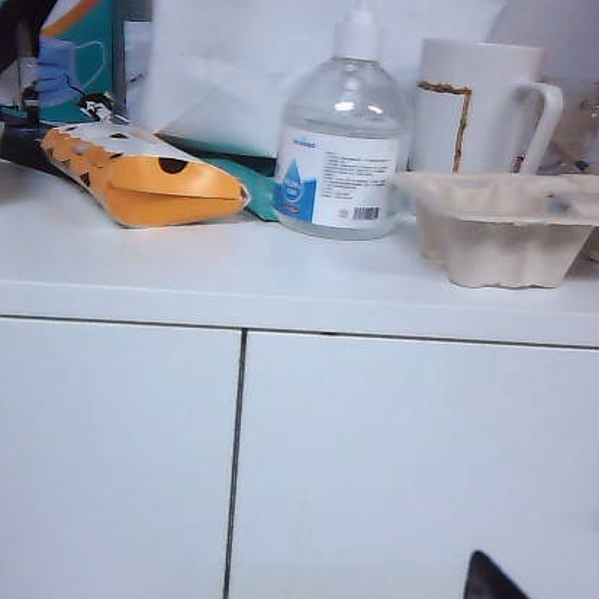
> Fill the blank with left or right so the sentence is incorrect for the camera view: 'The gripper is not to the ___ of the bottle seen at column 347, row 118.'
left
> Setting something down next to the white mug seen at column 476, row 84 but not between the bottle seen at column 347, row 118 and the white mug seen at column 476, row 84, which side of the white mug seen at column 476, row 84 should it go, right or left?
right
